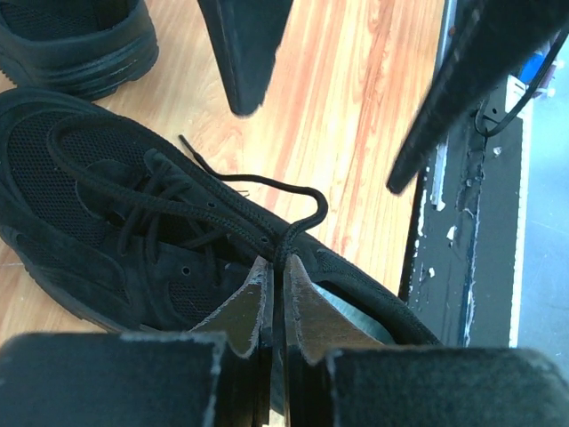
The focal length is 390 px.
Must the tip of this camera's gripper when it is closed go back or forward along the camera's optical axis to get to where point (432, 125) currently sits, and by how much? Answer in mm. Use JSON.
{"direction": "back", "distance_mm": 56}

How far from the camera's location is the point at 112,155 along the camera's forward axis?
18.0 centimetres

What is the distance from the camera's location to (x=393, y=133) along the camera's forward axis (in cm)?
34.2

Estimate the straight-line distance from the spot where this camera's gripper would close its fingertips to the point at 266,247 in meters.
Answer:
0.018

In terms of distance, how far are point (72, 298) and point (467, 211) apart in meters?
0.328

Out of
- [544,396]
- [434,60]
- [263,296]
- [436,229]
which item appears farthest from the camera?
[434,60]

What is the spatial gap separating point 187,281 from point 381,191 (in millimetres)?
204

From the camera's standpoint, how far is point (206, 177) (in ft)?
0.624

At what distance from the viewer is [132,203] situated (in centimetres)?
17.2

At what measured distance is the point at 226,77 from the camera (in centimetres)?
12.0

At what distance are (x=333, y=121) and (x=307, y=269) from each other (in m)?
0.181

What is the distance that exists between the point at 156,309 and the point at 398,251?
0.212 meters

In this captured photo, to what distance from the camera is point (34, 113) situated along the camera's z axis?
0.179 metres

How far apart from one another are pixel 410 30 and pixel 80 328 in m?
0.376

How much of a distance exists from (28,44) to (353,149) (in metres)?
0.230

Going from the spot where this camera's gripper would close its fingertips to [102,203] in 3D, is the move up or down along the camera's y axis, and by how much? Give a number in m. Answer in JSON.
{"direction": "up", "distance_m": 0.024}

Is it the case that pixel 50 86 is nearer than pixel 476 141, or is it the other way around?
pixel 50 86

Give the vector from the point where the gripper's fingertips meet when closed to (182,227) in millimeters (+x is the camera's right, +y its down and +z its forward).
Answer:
(-45, -13, 27)

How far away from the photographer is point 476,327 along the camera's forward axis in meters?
0.336

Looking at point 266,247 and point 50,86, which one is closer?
point 266,247

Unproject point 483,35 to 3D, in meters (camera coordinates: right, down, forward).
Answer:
(0.037, -0.034, 0.072)

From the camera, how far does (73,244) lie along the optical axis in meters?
0.177

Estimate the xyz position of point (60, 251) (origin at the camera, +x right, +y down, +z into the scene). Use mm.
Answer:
(-105, 18, 178)

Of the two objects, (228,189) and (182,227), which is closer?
(182,227)

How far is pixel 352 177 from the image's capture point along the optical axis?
1.040 ft

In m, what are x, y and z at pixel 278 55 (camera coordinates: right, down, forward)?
(-0.005, -0.127, 0.309)

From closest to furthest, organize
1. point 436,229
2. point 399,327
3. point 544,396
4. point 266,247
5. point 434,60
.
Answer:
point 544,396
point 266,247
point 399,327
point 436,229
point 434,60
